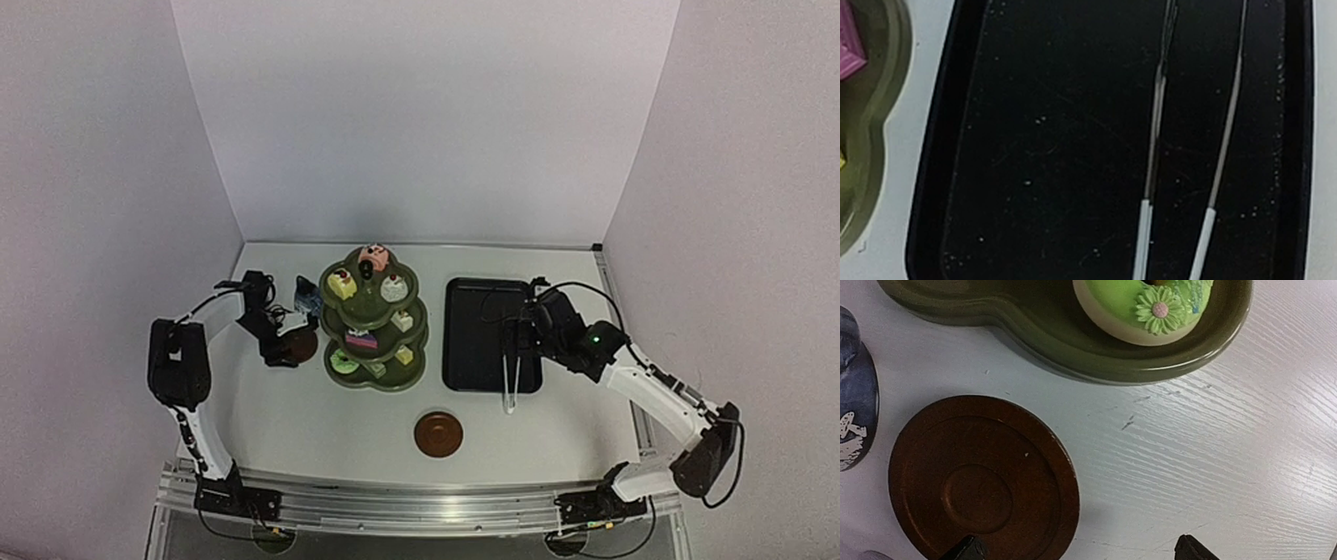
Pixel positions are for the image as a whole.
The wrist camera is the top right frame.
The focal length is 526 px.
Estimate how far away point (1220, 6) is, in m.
0.350
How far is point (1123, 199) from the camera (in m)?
0.322
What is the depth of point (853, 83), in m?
0.371
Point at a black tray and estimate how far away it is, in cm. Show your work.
Location: (990, 36)
Edges: (937, 82), (1311, 118)
Span in the image = √((1311 - 937)² + (118 - 82)²) = 376 px
Physical span ≈ 24.0 cm
Distance from the camera = focal length · physical span / span in the image = 526 · 24.0 / 376 = 33.6 cm
